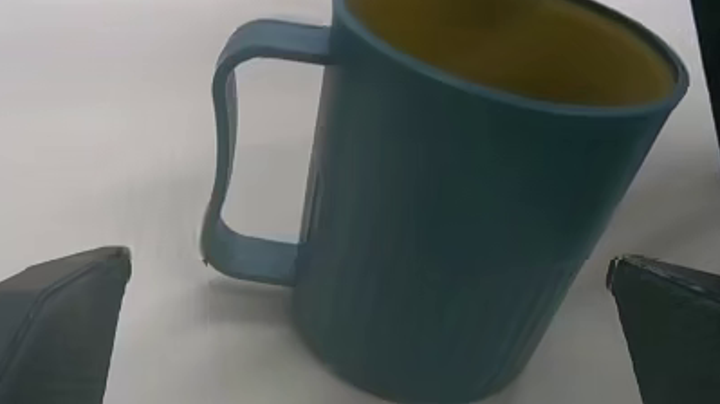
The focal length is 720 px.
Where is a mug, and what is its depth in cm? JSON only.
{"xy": [497, 105], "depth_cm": 13.4}
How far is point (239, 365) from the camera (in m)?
0.195
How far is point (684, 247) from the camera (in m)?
0.273
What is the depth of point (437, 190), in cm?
14.9
